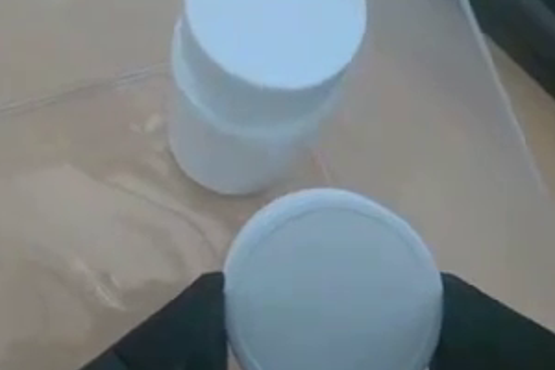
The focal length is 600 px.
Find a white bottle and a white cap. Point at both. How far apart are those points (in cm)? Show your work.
White bottle: at (269, 34), depth ~ 11.0 cm
White cap: at (333, 285), depth ~ 9.9 cm
Gap across the image ~ 4.6 cm
Depth gap = 11.0 - 9.9 = 1.1 cm
Total distance = sqrt(gap across the image**2 + depth gap**2) = sqrt(4.6**2 + 1.1**2) = 4.7 cm
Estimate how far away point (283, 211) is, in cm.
10.1
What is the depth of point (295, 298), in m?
0.099
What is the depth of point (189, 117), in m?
0.137
